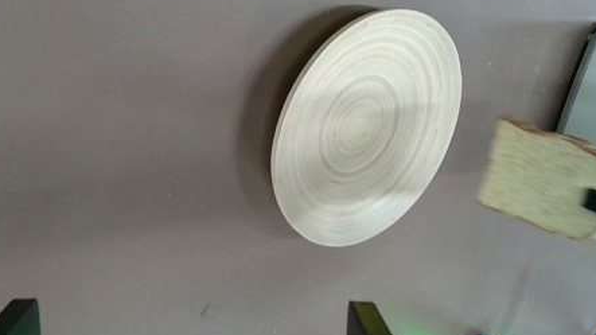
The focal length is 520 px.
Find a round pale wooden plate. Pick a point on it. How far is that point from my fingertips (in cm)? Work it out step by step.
Where the fingertips would meet: at (193, 332), depth ≈ 16.4 cm
Round pale wooden plate: at (370, 112), depth ≈ 64.0 cm
Ahead = object depth − fingertip depth = 64.0 − 16.4 = 47.6 cm
Right of the fingertips ≈ 18.7 cm
Down from the fingertips ≈ -9.0 cm
Straight-line distance = √(ahead² + right² + down²) = √(47.6² + 18.7² + (-9.0)²) = 51.9 cm
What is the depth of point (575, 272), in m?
1.23
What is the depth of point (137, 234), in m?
0.55
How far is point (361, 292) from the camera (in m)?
0.80
